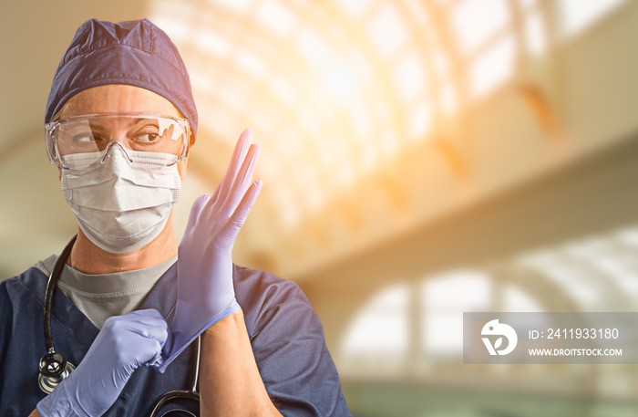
[request] Is the purple surgical cap at less than 40 centimetres from the camera?
[reply] no
[request] Depth of the point at (x=386, y=241) from the viewer? In centimetres, please. Use a full sentence.
[reply] The range from the camera to the point at (x=386, y=241) is 113.3 centimetres.
[request] Let me know the depth of the clear safety goggles. In centimetres, please. Use a full sentence.
[reply] The clear safety goggles appear at a camera distance of 92.2 centimetres.
[request] the purple latex glove seen at (x=211, y=251) further than 50 centimetres from cam
[reply] yes
[request] Relative to the camera, is the point at (x=387, y=38) nearer than the stethoscope chest piece?
[reply] no
[request] how far is it the purple latex glove seen at (x=211, y=251) to the purple surgical cap seen at (x=123, y=65)
In centimetres, please. Use a full sentence.
[reply] As the crow flies, the purple latex glove seen at (x=211, y=251) to the purple surgical cap seen at (x=123, y=65) is 25.0 centimetres.
[request] So how far away from us is the white face mask in this picture? In centimetres, please. Use a full sentence.
[reply] The white face mask appears at a camera distance of 90.3 centimetres.
[request] What's the z-distance of the point at (x=514, y=81) from the camera? In centimetres, please. Use a full sentence.
[reply] The camera is separated from the point at (x=514, y=81) by 113.9 centimetres.
